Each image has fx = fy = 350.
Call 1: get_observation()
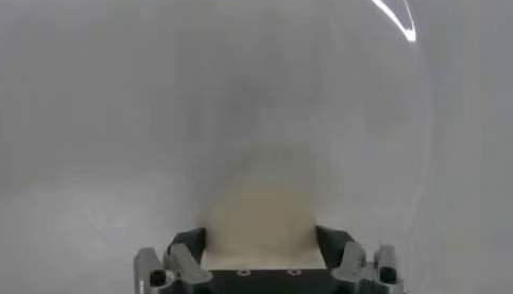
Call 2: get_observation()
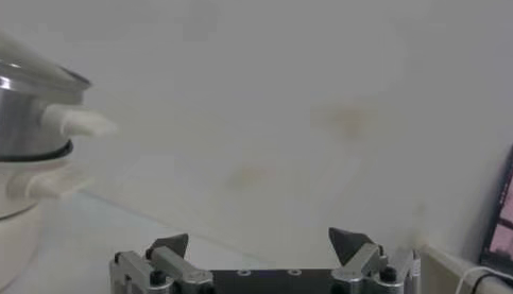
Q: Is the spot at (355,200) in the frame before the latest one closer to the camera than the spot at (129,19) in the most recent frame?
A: Yes
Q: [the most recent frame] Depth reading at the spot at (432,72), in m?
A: 0.684 meters
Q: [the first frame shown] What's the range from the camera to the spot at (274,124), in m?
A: 0.237 meters
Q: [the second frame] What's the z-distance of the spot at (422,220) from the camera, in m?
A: 0.718 meters
